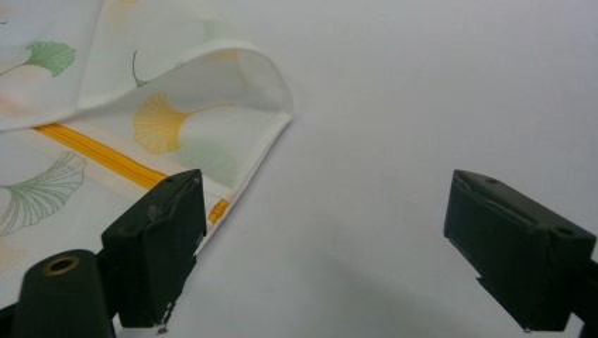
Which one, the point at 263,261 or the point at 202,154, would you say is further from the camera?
the point at 202,154

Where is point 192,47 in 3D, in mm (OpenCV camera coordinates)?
(-61, -71, 177)

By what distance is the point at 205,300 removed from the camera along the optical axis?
0.129 meters

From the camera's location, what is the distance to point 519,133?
187 millimetres

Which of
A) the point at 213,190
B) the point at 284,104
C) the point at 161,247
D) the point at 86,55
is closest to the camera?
the point at 161,247

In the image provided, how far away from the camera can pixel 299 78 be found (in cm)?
21.6

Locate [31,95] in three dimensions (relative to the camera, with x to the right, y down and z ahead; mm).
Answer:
(-184, -51, 210)

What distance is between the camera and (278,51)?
23.6 cm

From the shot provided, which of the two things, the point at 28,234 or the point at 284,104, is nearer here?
the point at 28,234

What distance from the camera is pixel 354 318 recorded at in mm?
125

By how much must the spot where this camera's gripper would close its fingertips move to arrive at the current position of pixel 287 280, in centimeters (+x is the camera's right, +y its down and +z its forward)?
(-1.4, 4.3, 2.1)

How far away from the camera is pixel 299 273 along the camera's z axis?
0.135m

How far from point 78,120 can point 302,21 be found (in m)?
0.188

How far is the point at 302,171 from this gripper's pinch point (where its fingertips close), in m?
0.057

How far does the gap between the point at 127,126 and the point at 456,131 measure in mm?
202

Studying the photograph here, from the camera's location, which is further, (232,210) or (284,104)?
(284,104)

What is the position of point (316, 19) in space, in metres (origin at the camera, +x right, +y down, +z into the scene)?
(0.016, -0.132, 0.270)

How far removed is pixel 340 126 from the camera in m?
0.188

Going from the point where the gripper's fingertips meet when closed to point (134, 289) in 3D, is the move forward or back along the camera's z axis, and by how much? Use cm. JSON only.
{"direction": "back", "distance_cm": 4.8}

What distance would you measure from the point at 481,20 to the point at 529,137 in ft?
0.485

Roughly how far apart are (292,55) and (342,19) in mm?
73

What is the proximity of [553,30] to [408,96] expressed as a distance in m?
0.174

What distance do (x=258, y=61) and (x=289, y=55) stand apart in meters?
0.024

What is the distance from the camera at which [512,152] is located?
0.581ft

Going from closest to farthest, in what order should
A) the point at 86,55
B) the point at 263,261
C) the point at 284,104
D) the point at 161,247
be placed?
the point at 161,247 < the point at 263,261 < the point at 284,104 < the point at 86,55

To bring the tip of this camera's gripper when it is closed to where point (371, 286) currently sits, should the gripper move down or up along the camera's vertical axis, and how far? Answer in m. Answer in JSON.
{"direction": "down", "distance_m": 0.045}

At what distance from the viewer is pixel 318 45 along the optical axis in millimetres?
241
